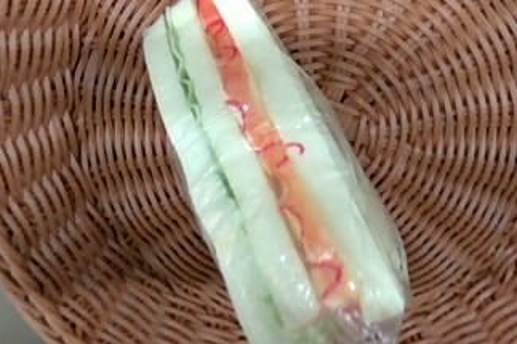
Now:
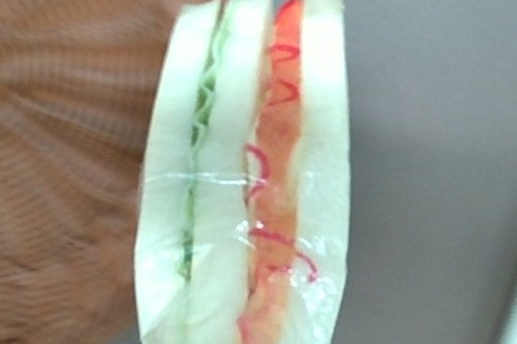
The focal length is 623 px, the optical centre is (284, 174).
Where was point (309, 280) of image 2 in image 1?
moved
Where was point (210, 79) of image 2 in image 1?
moved
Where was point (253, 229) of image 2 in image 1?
moved
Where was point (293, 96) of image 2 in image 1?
moved
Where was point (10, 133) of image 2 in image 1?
[393, 184]
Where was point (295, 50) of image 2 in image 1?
moved
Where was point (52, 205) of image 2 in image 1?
[444, 247]
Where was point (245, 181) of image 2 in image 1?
moved
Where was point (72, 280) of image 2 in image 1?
[494, 320]
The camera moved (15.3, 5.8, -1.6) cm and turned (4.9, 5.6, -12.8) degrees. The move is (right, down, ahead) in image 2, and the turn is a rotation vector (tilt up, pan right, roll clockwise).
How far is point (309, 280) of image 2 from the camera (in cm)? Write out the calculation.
Match in image 1: it moved, so can't triangulate
Depth by eye ~ 12.5 cm
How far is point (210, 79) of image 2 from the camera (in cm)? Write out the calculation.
Match in image 1: it moved, so can't triangulate
Depth by eye ~ 14.6 cm
